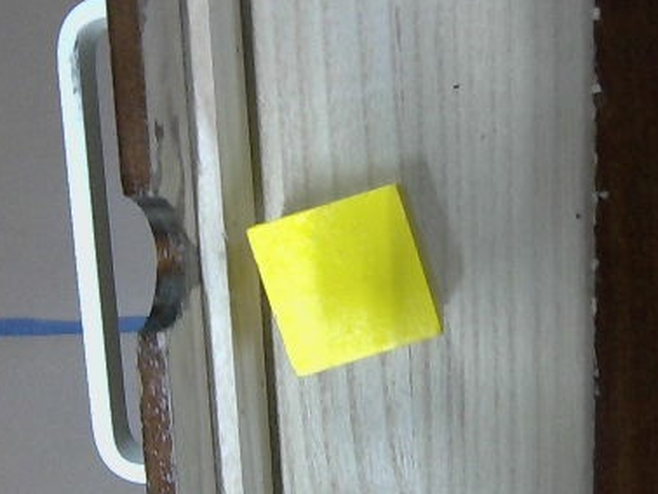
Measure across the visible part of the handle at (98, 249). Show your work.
Real size ≈ 15.9 cm
Edge pixels: (78, 3), (118, 473)
Size in the image = √((118 − 78)² + (473 − 3)²) = 472 px
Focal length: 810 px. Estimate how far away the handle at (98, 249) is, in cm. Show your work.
Distance from the camera = focal length × real size ÷ size in the image = 810 × 15.9 ÷ 472 = 27.3 cm
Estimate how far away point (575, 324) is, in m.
0.301
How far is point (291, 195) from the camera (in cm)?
29.8
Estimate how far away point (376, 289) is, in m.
0.251
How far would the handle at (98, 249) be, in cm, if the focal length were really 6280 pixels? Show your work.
Distance from the camera = focal length × real size ÷ size in the image = 6280 × 15.9 ÷ 472 = 211.6 cm
